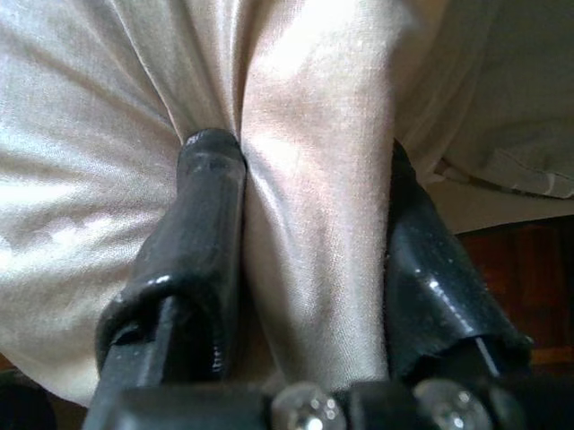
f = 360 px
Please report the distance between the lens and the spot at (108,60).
8.5 cm
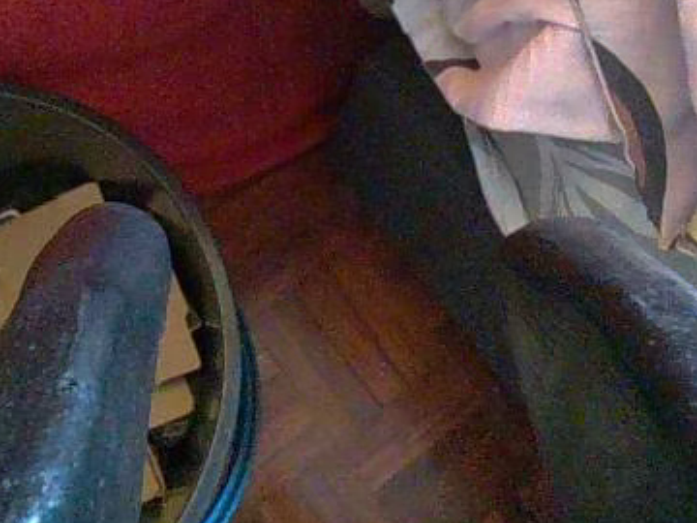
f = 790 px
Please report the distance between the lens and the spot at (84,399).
6.4 cm
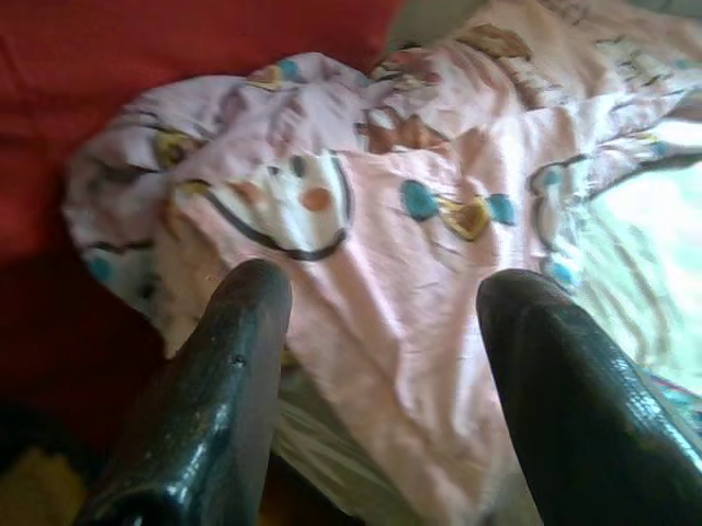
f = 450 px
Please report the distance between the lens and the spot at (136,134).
48.2 cm
